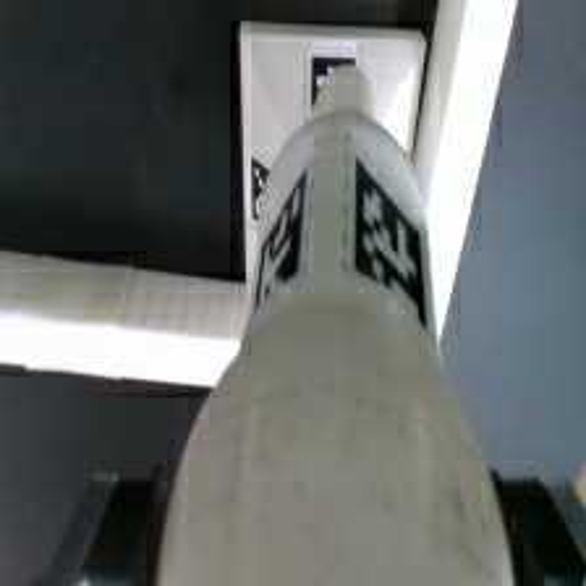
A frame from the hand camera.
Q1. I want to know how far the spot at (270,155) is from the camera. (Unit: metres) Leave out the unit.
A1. 0.203

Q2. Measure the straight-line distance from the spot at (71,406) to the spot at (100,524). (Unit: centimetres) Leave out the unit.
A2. 22.3

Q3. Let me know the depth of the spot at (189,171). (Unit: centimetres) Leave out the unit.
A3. 21.9

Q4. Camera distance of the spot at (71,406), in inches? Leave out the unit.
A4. 10.7

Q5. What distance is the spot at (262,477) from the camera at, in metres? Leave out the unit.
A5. 0.063

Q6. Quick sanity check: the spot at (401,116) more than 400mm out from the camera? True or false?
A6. false

